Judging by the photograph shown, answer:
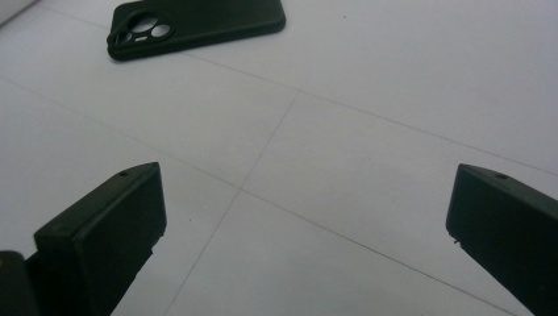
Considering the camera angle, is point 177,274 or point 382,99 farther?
point 382,99

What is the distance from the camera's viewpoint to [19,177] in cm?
21.1

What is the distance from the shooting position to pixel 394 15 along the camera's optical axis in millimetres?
261

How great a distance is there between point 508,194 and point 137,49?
281 millimetres

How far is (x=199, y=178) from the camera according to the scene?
19.8 centimetres

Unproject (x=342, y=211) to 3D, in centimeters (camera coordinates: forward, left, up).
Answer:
(17.8, -4.0, -3.3)

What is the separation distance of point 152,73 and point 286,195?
0.17m

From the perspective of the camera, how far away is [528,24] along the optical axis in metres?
0.24

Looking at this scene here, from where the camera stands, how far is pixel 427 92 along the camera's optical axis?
0.22 m

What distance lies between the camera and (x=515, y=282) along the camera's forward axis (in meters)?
0.07

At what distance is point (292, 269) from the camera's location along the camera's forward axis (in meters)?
0.17

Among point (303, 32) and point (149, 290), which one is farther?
point (303, 32)

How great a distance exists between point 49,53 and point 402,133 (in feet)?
1.08

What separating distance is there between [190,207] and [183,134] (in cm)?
5.9

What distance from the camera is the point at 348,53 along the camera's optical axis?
243mm

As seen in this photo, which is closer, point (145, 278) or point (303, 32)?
point (145, 278)

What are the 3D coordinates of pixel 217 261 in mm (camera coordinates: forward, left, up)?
(171, 36, -62)

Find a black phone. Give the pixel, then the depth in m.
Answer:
(198, 24), 0.263 m
